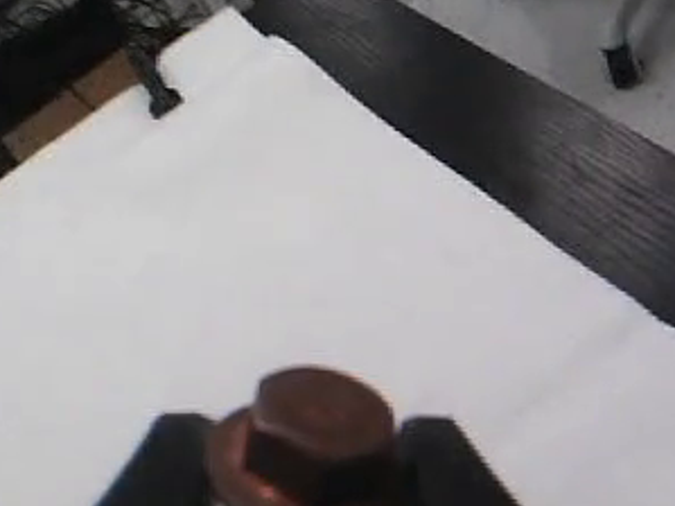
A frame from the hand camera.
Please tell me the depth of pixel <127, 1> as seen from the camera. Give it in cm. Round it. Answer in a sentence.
Pixel <127, 1> lies at roughly 225 centimeters from the camera.
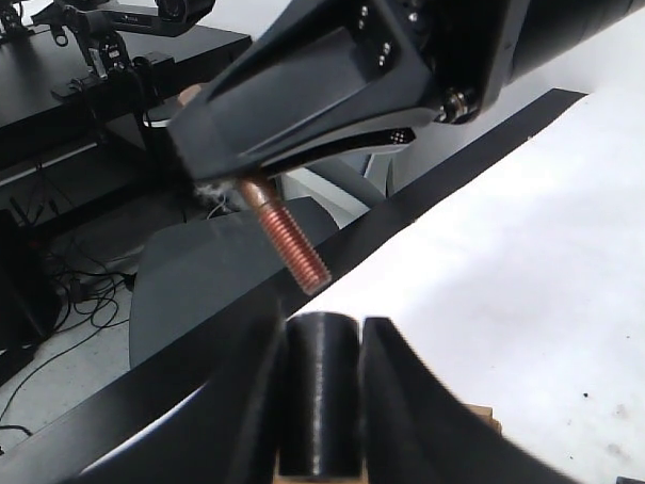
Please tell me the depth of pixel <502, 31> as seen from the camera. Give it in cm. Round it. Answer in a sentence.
Pixel <502, 31> lies at roughly 12 centimeters from the camera.
